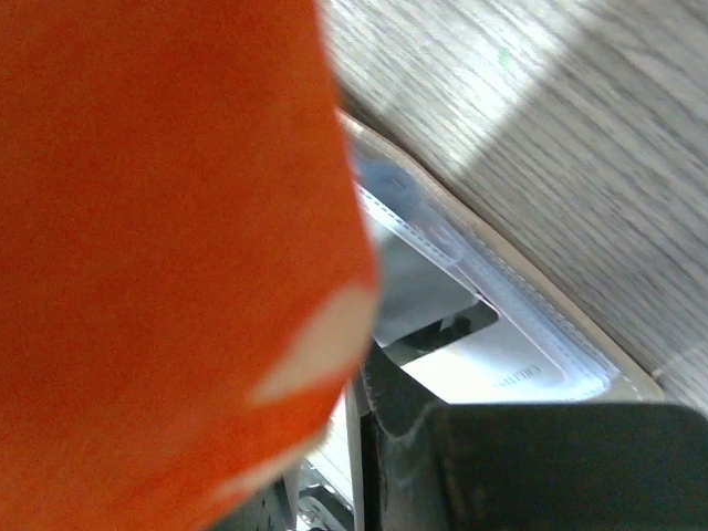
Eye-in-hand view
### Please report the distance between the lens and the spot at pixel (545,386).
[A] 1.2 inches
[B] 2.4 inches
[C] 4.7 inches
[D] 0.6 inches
C

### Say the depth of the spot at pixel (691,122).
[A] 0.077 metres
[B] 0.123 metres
A

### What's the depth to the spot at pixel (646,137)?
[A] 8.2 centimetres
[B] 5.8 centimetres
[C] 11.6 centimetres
A

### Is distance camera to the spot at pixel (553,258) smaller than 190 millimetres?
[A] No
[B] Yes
B

